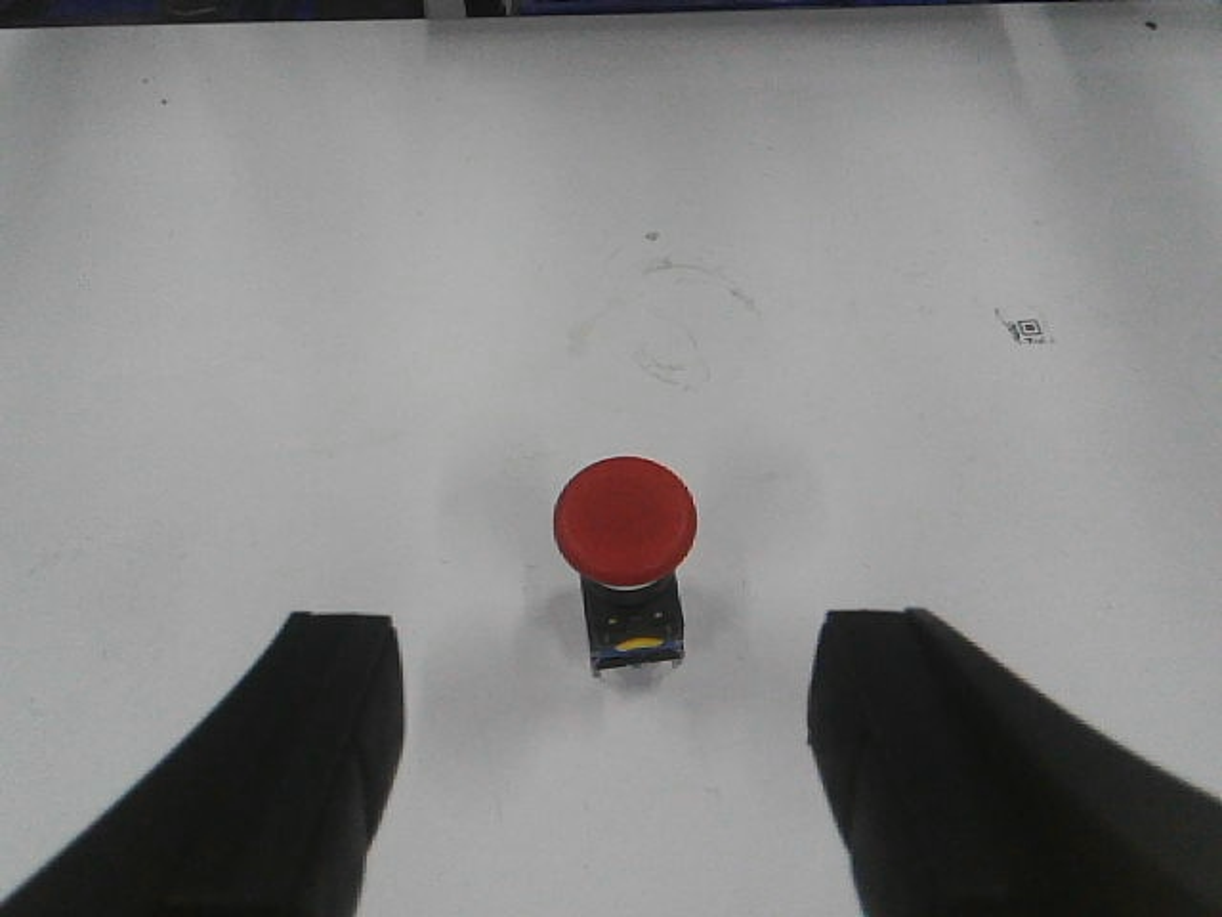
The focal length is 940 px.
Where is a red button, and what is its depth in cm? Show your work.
Pixel: (625, 514)
Edge pixels: (554, 521), (695, 521)
Apparent size = 695 - 554 = 141 px
True size ≈ 3.8 cm
Depth = focal length · true size / apparent size = 940 · 3.8 / 141 = 25.3 cm
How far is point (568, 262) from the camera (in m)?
0.40
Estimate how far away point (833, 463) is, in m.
0.35
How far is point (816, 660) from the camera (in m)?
0.11
